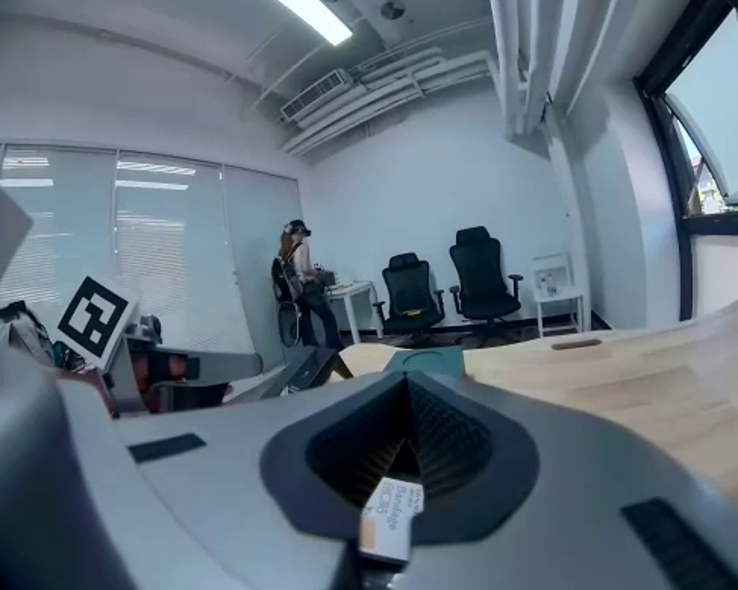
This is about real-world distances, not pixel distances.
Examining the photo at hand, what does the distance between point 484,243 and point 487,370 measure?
1967mm

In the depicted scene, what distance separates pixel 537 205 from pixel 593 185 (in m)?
0.64

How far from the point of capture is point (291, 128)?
2.92 m

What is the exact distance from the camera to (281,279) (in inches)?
95.60

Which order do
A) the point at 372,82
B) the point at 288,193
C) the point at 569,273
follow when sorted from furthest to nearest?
the point at 288,193 → the point at 372,82 → the point at 569,273

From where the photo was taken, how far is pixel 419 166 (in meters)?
2.32

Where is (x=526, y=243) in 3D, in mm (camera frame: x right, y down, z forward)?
(1562, -483, 1902)

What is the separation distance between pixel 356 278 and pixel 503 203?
2.02 meters

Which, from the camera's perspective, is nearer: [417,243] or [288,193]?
[417,243]

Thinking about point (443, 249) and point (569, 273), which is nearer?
point (569, 273)

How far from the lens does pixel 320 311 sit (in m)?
2.52

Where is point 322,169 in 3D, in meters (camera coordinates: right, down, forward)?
(-0.745, -1.824, 3.078)

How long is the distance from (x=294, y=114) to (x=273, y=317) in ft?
8.02

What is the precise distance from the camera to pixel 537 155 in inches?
64.20

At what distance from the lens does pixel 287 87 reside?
7.226ft

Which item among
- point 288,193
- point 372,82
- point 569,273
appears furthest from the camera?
point 288,193

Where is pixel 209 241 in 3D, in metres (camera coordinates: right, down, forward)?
(-1.696, -0.502, 2.196)

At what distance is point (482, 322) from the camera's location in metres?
2.31

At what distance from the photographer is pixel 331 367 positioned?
52.1cm

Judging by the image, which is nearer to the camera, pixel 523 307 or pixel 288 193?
pixel 523 307

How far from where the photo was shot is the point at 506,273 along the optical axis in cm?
208.1

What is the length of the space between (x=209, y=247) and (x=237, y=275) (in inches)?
16.30

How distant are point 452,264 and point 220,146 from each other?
3.03 m
